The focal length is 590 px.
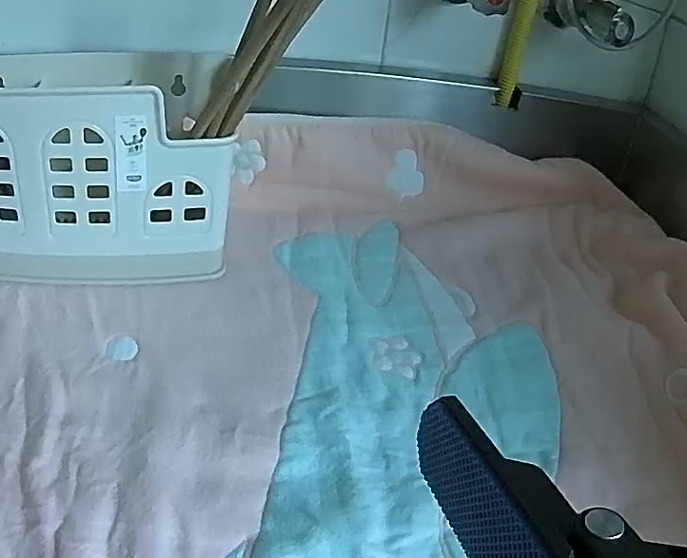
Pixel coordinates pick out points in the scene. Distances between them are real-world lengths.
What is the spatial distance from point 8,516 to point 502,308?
1.169 feet

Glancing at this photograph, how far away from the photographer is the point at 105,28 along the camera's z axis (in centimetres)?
41.2

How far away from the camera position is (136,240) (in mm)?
364

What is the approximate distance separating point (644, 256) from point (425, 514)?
0.31 metres

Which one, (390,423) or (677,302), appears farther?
(677,302)

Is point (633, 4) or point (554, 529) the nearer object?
point (554, 529)

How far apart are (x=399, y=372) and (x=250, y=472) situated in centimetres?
12.0

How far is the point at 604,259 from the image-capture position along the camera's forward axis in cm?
48.3

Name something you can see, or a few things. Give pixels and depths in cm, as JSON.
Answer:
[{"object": "white utensil holder", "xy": [86, 202], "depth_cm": 33.5}, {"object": "pink towel", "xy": [86, 431], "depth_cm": 28.0}]

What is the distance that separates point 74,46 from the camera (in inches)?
16.29

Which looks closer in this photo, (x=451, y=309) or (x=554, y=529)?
(x=554, y=529)

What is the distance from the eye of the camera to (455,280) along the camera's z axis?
17.92 inches

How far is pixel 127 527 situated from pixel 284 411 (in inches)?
4.35

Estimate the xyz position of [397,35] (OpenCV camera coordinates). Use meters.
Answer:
(0.055, -0.207, 0.479)

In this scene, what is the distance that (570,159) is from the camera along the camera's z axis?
542 millimetres

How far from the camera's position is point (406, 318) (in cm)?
40.9

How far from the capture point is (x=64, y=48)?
413 mm

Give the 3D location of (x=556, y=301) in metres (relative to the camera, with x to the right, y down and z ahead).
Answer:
(0.172, 0.020, 0.447)
